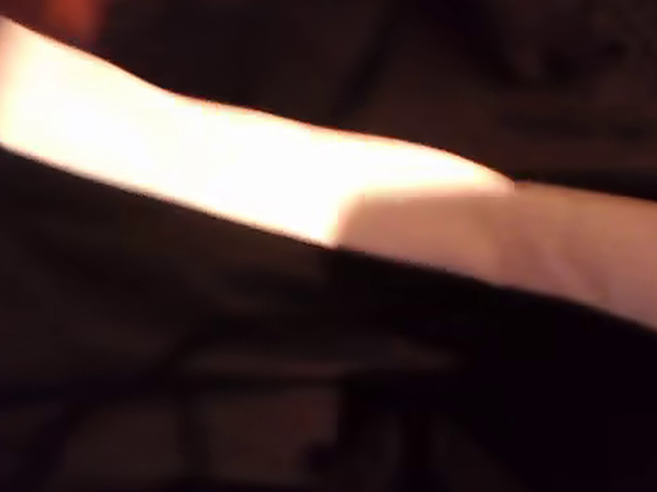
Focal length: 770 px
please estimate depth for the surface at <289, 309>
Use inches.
8.7 in
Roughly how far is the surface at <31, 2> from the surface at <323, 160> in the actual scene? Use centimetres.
13.1 cm
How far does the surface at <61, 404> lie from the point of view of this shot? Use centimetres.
23.8 cm
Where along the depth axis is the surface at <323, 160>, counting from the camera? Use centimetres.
21.6 cm
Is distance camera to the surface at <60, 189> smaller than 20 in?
Yes
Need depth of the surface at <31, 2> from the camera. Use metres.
0.279 m
